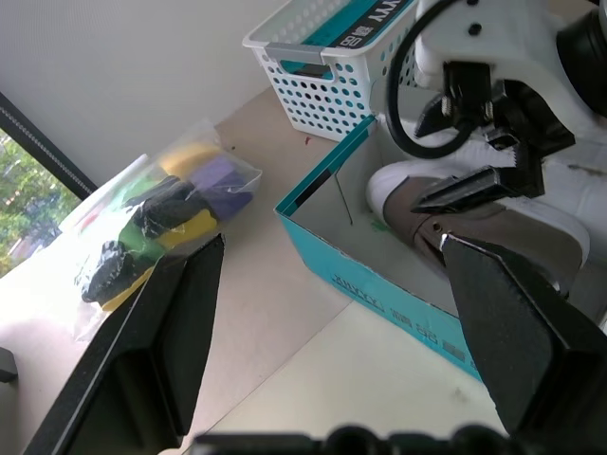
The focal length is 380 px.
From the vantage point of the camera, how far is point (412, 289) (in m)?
0.313

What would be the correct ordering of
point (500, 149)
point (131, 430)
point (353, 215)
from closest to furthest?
point (131, 430) → point (500, 149) → point (353, 215)

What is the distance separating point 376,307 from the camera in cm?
30.1

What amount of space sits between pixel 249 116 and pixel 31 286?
0.387 meters

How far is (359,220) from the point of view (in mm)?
372

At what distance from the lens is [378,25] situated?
1.448 ft

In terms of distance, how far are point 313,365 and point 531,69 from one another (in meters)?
0.248

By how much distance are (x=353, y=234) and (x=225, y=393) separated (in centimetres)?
18.3

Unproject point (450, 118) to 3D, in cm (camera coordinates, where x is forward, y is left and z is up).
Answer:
(19.0, -7.5, 5.6)

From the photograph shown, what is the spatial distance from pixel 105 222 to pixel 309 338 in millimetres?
271

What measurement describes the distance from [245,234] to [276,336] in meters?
0.137

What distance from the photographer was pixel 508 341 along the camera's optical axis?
7.3 cm

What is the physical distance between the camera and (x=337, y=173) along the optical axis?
13.05 inches

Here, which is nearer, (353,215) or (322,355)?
(322,355)

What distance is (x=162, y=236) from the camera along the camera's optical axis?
0.413 metres

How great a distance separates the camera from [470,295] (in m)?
0.089

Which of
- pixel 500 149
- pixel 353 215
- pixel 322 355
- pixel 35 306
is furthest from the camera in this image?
pixel 35 306

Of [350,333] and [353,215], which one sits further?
[353,215]

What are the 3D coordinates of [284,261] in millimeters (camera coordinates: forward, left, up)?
(384, 19, -34)

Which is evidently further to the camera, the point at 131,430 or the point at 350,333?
the point at 350,333

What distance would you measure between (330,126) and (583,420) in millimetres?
421

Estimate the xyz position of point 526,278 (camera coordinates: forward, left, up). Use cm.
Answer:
(7.3, -4.4, -1.0)

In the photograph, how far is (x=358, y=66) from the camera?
340 millimetres
